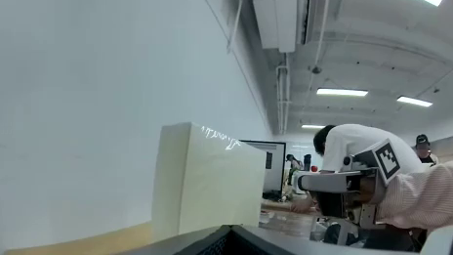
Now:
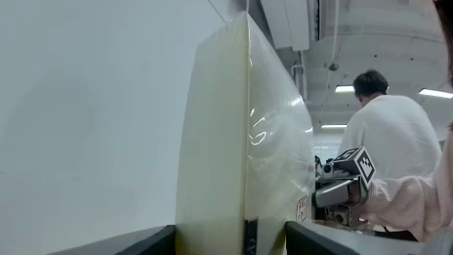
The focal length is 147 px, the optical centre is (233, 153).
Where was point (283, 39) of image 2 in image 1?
[271, 40]
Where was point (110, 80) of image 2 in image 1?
[111, 65]
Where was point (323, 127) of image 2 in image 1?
[303, 127]
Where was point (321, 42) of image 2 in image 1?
[307, 46]
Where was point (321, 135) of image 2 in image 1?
[301, 134]
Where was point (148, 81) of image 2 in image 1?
[145, 70]
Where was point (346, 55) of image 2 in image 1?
[329, 59]
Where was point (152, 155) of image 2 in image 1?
[145, 140]
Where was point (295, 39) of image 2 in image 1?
[282, 41]
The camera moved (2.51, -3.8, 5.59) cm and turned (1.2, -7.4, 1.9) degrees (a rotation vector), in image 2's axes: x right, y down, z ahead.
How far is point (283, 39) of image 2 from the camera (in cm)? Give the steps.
Same point in image 1: (271, 40)
Lens distortion: too large to triangulate
Estimated depth ~ 158.8 cm
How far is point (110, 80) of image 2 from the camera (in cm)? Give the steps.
Same point in image 1: (111, 65)
Lens distortion: too large to triangulate
Estimated depth ~ 33.7 cm
